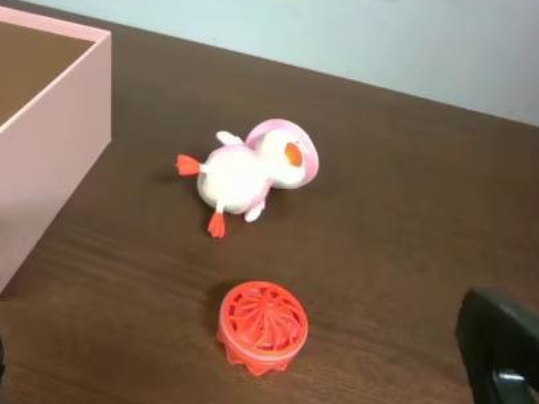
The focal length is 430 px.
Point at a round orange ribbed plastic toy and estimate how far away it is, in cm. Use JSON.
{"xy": [260, 316], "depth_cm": 24.8}
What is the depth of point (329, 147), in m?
0.45
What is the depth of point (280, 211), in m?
0.36
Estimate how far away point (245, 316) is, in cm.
24.8
